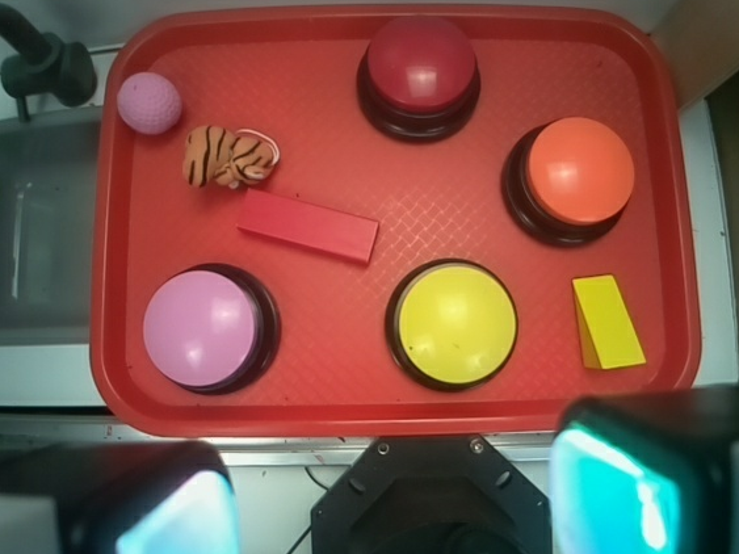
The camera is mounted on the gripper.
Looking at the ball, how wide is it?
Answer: About 0.040 meters across.
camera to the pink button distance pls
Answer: It's about 0.257 meters away.
